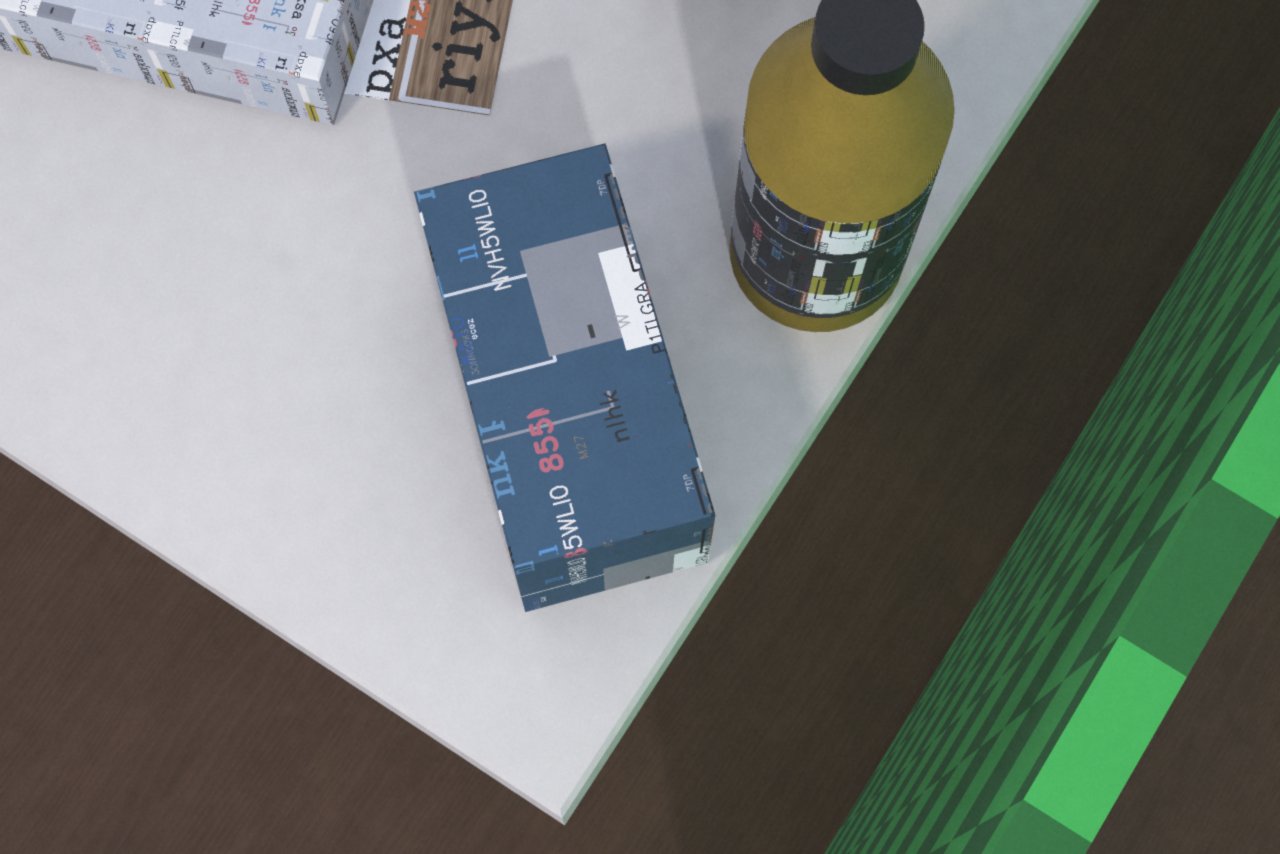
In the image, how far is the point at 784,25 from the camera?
2.430 ft

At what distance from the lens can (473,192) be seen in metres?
0.648

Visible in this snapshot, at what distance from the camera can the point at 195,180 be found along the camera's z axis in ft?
2.372

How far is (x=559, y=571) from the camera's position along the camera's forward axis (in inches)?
24.96

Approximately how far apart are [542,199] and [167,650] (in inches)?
40.13

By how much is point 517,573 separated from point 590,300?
8.9 cm

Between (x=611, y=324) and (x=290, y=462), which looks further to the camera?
(x=290, y=462)

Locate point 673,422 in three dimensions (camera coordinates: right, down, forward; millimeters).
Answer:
(10, -1, 626)

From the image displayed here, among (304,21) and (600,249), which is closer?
(600,249)

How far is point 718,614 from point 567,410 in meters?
0.974

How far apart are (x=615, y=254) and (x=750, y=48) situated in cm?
13.6

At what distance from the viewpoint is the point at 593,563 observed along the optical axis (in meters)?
0.636

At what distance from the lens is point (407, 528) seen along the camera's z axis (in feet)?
2.255

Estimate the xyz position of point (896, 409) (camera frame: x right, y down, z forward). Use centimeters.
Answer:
(20.7, -1.4, 163.4)

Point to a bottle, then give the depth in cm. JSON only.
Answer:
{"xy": [837, 162], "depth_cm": 58.5}

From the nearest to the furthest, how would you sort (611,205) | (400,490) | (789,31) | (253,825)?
(789,31) < (611,205) < (400,490) < (253,825)

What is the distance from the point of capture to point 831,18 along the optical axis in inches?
21.85

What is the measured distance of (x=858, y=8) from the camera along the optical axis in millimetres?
556
